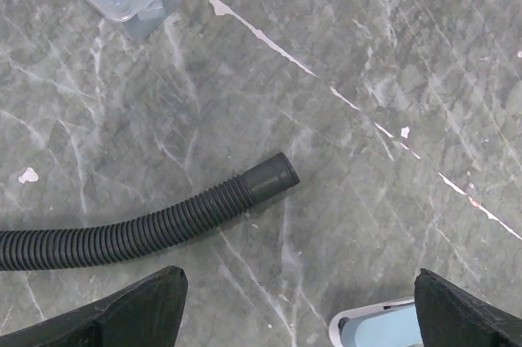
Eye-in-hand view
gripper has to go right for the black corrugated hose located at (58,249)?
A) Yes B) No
B)
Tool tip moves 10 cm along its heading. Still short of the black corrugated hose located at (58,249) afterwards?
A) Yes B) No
B)
